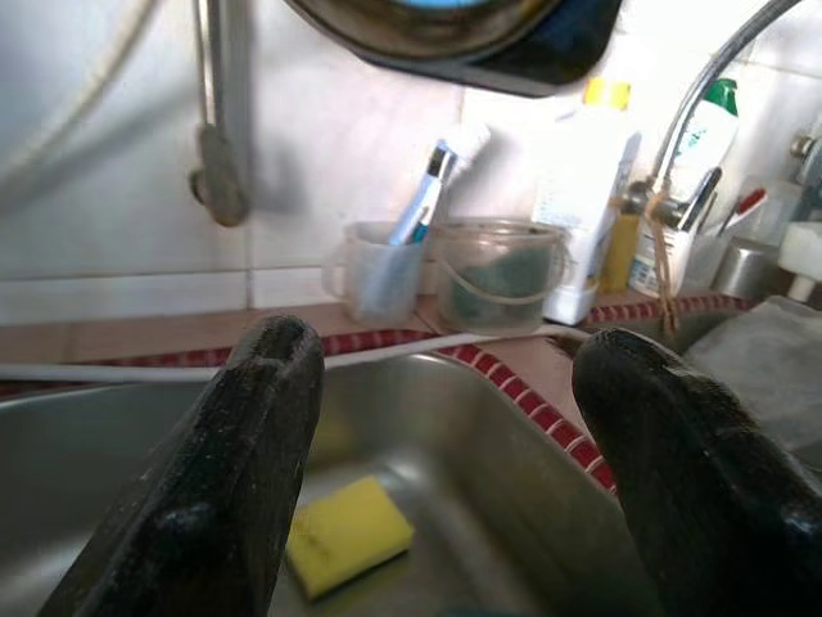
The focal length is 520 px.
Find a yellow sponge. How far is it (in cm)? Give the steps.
Position in the image: (352, 530)
Opposite edges: (290, 561), (395, 506)
Size in pixels = √((395 − 290)² + (561 − 506)²) = 119 px
Actual size ≈ 9.4 cm
Distance = focal length × actual size ÷ size in pixels = 520 × 9.4 ÷ 119 = 41.1 cm
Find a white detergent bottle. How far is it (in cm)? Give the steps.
Position in the image: (586, 161)
Opposite edges: (539, 187), (616, 209)
Size in pixels = √((616 − 539)² + (209 − 187)²) = 80 px
Actual size ≈ 7.6 cm
Distance = focal length × actual size ÷ size in pixels = 520 × 7.6 ÷ 80 = 49.4 cm
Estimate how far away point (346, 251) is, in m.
0.447
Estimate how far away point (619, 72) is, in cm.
54.7
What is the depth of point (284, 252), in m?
0.458
